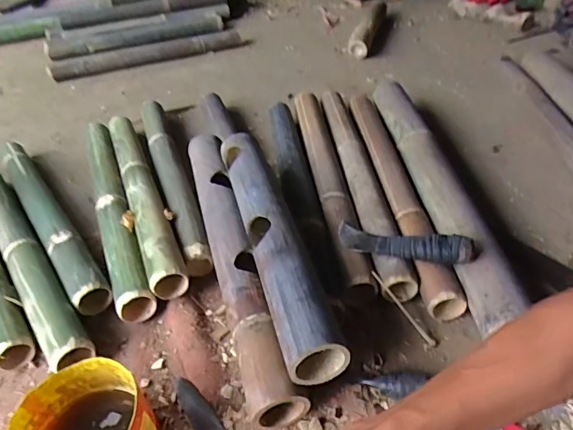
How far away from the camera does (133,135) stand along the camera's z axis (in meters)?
1.099

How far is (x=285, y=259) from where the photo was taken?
611 millimetres

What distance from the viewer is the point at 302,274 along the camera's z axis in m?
0.595

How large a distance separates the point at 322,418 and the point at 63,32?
1.730 metres

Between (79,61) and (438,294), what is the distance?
1.389 meters

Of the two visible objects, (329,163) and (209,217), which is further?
(329,163)

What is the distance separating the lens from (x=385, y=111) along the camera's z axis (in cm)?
106.7

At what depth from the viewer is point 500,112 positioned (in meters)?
1.057

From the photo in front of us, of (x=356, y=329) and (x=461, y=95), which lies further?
(x=461, y=95)

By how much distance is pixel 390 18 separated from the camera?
167.2 cm

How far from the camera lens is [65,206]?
98.8cm

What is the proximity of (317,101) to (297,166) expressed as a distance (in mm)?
341

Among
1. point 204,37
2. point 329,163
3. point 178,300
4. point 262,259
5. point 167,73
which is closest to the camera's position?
point 262,259

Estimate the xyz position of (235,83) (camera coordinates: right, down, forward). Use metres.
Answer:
(-0.154, -0.400, 1.392)

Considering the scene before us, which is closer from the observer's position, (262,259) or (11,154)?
(262,259)

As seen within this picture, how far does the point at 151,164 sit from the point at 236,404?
557 millimetres

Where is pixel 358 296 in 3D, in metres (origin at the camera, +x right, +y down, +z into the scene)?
(0.106, 0.120, 0.677)

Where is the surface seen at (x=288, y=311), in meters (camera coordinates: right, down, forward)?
(0.002, 0.117, 0.556)

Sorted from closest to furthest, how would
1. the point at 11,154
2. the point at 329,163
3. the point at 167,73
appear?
the point at 329,163 < the point at 11,154 < the point at 167,73

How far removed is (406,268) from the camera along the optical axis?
2.244 ft

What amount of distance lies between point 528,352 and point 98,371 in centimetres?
48.7

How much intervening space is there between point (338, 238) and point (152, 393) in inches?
14.09

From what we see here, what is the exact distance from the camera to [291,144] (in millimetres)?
951
